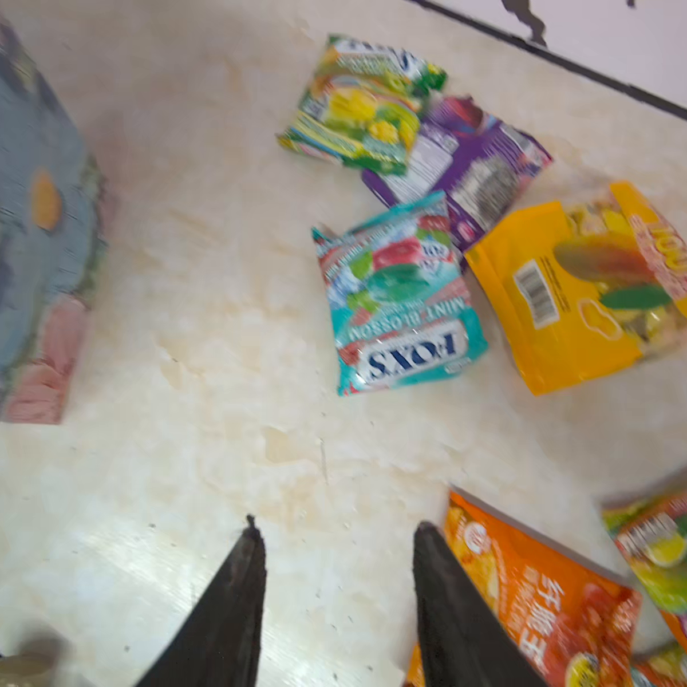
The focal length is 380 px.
**Question:** how far is it the orange packet seen at x=564, y=607 to the purple packet seen at x=480, y=161
**Answer:** The straight-line distance between the orange packet seen at x=564, y=607 and the purple packet seen at x=480, y=161 is 346 mm.

**Question:** For a two-finger grasp, how wide is the yellow packet seen at x=590, y=275?
**Answer:** To fit around the yellow packet seen at x=590, y=275, the fingers should spread 156 mm.

**Question:** Find the distance between the yellow packet seen at x=590, y=275 and the camera.
**Answer:** The yellow packet seen at x=590, y=275 sits 303 mm from the camera.

**Question:** The orange packet seen at x=564, y=607 or the purple packet seen at x=480, y=161: which one is nearer the camera?
**Answer:** Comparing how far the orange packet seen at x=564, y=607 and the purple packet seen at x=480, y=161 are from the camera, the nearer is the orange packet.

